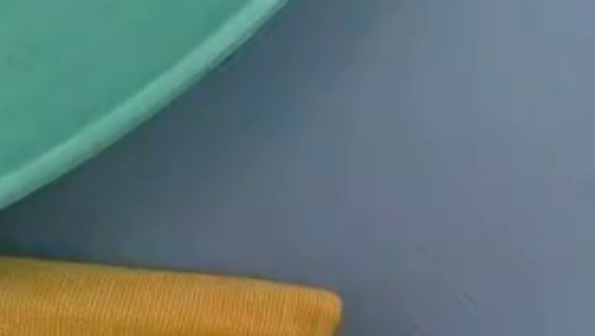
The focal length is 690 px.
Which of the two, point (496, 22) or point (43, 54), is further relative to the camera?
point (496, 22)

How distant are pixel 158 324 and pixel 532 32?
0.08 m

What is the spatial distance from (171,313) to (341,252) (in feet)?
0.09

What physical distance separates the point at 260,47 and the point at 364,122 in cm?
2.0

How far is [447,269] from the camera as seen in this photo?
0.11m

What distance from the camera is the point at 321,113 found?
112 millimetres

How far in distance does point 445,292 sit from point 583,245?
0.03m

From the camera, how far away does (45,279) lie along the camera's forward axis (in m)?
0.10

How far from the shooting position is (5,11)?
0.325ft

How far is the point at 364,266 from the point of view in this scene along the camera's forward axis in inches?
4.22

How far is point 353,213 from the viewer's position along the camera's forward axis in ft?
0.36

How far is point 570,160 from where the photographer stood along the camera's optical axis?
0.11m

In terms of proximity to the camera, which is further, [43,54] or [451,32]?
[451,32]

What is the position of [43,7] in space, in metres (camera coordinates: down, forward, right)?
(-0.021, 0.098, -0.034)

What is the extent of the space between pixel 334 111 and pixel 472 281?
0.115 feet

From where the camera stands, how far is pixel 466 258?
0.11m

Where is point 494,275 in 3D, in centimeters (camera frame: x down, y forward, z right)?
(1.7, 10.8, 3.2)

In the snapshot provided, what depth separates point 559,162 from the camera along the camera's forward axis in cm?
11.3

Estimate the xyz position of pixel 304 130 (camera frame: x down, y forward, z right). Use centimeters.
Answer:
(-0.6, 11.1, 0.1)
